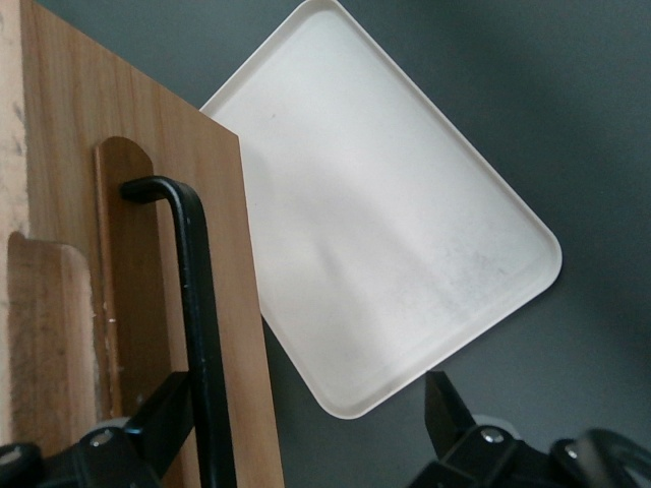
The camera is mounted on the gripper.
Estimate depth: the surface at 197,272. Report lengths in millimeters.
144
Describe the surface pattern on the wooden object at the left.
It has a light brown wood grain with fine streaks.
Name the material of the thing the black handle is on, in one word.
Wood
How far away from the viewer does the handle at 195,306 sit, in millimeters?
139
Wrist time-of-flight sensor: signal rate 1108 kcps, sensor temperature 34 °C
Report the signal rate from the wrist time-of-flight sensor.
The signal rate is 1108 kcps.
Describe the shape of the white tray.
Rectangle with rounded corners
